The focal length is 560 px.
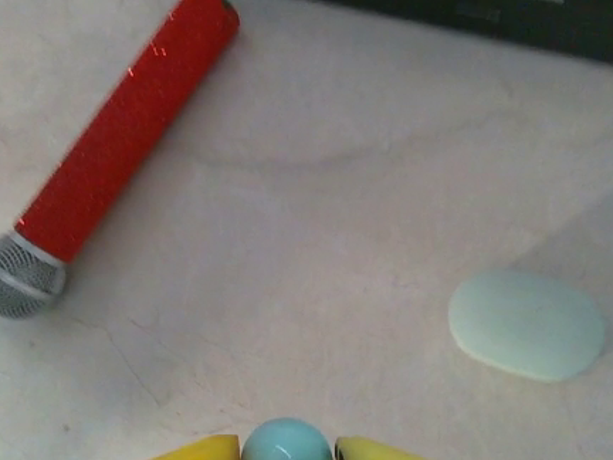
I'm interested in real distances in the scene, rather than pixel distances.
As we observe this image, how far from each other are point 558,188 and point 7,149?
36.8 cm

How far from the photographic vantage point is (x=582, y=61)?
285 millimetres

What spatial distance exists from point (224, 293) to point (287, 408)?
0.236ft

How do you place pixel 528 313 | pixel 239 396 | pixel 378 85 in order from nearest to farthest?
pixel 528 313, pixel 239 396, pixel 378 85

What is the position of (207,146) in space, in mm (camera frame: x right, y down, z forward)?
(-61, -51, 343)

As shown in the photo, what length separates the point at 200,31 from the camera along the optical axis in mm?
338

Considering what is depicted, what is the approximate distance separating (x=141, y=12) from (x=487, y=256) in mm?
302

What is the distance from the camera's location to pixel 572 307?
0.225m

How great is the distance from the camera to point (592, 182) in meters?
0.264

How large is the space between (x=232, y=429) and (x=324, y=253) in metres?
0.102

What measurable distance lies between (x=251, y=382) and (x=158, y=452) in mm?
63

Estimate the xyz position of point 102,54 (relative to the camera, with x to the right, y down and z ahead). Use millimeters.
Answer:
(-149, -128, 405)

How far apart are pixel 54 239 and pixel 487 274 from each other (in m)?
0.235

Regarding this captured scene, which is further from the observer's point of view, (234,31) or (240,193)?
(234,31)

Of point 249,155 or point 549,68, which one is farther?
point 249,155

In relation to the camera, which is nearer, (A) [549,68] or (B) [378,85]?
(A) [549,68]

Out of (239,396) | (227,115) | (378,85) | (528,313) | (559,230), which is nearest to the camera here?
(528,313)

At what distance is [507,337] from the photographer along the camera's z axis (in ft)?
0.750

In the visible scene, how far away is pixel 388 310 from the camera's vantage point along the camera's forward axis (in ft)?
0.896

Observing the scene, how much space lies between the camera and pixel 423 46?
1.045ft

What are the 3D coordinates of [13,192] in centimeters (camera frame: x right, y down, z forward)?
(-20.8, -2.7, 38.7)

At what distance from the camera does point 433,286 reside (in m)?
0.270

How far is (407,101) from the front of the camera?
0.309m
